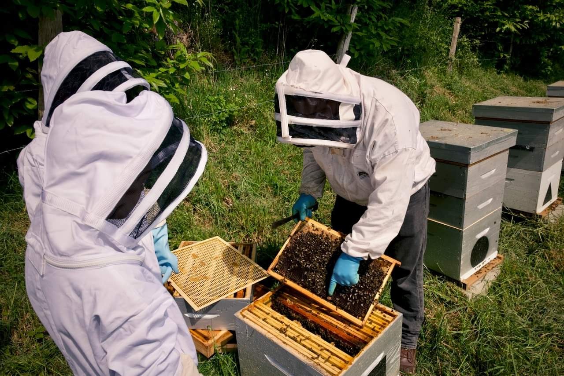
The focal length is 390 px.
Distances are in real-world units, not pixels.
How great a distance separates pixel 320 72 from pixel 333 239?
1153 mm

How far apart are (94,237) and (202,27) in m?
5.44

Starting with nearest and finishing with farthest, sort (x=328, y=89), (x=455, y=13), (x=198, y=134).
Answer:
(x=328, y=89) → (x=198, y=134) → (x=455, y=13)

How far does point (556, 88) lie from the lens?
5.39 meters

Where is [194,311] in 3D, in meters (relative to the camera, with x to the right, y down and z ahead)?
(-0.62, 0.87, 2.79)

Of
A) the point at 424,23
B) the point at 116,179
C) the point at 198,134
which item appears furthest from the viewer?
the point at 424,23

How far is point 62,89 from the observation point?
5.78 feet

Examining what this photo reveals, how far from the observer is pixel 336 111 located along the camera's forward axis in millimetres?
2111

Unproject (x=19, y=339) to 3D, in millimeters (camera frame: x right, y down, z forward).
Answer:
(-1988, 1152, 2992)

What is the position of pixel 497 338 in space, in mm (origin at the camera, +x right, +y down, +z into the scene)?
(1661, 1163, 3047)

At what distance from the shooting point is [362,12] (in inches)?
273

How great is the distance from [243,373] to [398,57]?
7.43 meters

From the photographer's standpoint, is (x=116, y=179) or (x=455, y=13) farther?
(x=455, y=13)

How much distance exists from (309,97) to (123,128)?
3.57ft

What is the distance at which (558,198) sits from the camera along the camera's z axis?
192 inches

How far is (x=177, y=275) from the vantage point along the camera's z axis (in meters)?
2.92

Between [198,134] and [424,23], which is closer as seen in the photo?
[198,134]

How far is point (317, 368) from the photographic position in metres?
2.05

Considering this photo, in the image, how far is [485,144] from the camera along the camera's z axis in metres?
3.08

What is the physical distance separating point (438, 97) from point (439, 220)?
16.7ft

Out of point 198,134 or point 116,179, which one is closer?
point 116,179

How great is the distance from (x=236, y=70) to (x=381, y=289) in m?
4.44

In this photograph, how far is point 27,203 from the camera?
156 cm
